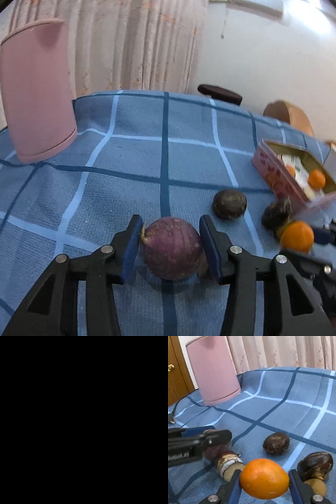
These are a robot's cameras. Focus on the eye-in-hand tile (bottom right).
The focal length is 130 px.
- Which one is deeper in the image, the dark round fruit at (276,443) or the dark brown fruit at (315,466)? Tell me briefly.
- The dark round fruit is further.
- Check whether the dark round fruit at (276,443) measures more than 8.4 centimeters from side to side. True or false?
- false
- Estimate the camera's range to the small tan fruit at (317,485). Tell me briefly.
- Somewhere near 12.2 centimeters.
